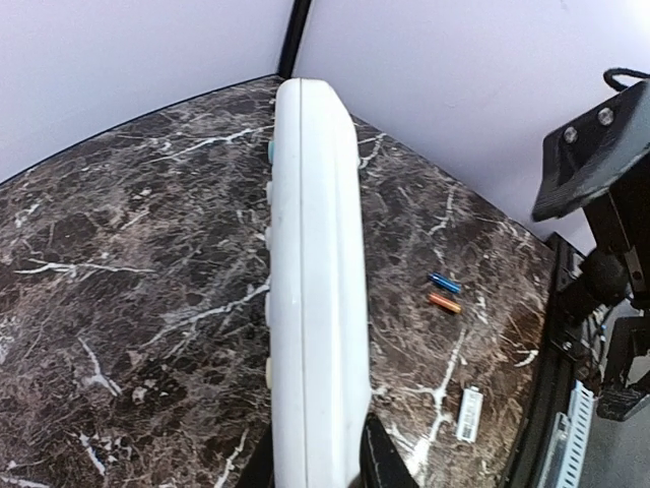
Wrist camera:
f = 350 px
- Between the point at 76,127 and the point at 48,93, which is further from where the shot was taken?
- I'd go with the point at 76,127.
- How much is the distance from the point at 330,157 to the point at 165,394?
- Roughly 275 mm.
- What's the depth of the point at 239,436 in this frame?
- Its depth is about 257 mm.
